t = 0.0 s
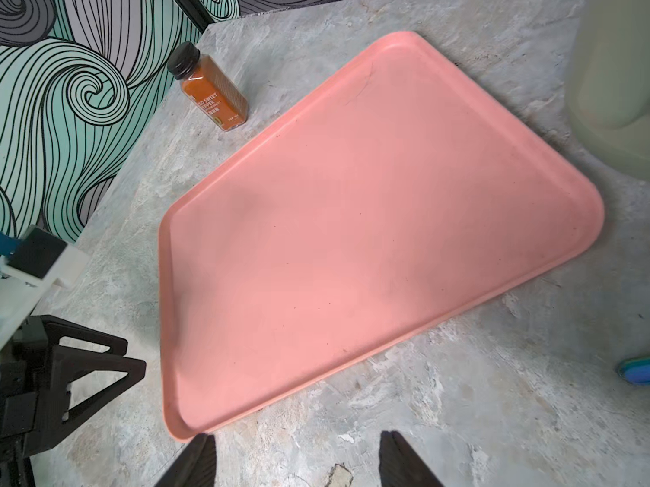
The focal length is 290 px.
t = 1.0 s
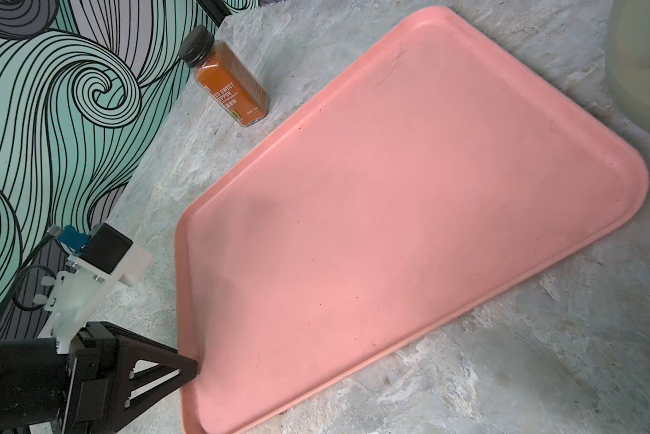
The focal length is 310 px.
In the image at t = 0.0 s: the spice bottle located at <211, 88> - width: 5 centimeters
